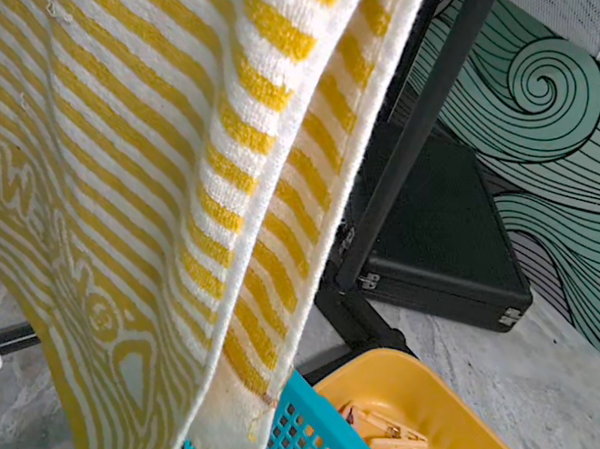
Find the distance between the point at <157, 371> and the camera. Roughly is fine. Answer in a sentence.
Measured from the camera, the point at <157, 371> is 29 cm away.
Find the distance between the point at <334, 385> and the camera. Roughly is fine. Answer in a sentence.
Measured from the camera, the point at <334, 385> is 58 cm away.
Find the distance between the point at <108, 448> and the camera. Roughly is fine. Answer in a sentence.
Measured from the camera, the point at <108, 448> is 35 cm away.
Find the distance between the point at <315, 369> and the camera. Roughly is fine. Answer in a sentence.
Measured from the camera, the point at <315, 369> is 64 cm away.
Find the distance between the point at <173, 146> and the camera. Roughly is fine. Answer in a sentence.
Measured from the camera, the point at <173, 146> is 22 cm away.
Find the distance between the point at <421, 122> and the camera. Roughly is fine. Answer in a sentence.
Measured from the camera, the point at <421, 122> is 56 cm away.
